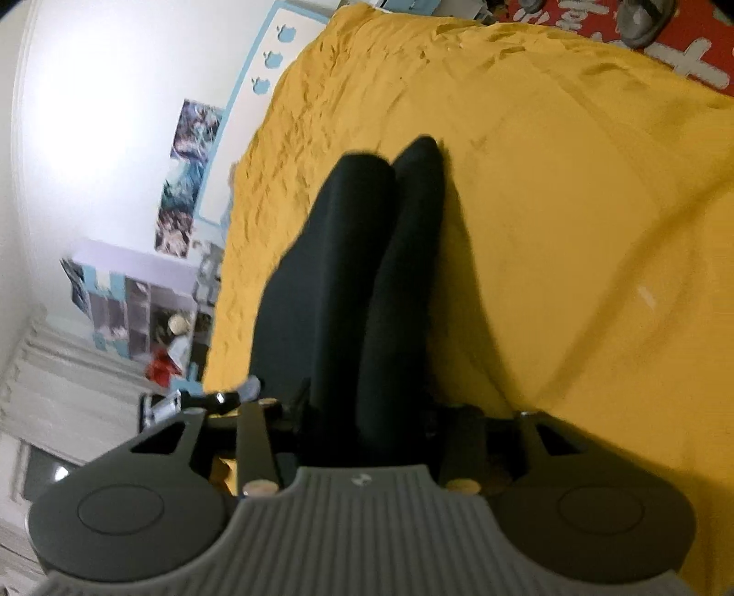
Operator: Which of the point at 145,305 and the black pants at 349,283 is at the greater distance from the camera?
Robot: My answer is the point at 145,305.
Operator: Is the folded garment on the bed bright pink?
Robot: No, it's black.
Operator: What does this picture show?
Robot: A gripper is at a piece of dark folded clothing on a bed with a mustard-yellow cover, with a white headboard, wall pictures and shelves in the background.
Operator: How far back from the lens is the point at 195,201?
Robot: The camera is 6.5 feet from the point at 195,201.
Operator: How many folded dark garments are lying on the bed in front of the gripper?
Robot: One.
Operator: From this vantage point, how far off is the point at 100,294?
Robot: The point at 100,294 sits about 7.2 feet away.
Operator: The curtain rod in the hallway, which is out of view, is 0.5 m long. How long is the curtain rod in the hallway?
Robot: 0.5 m.
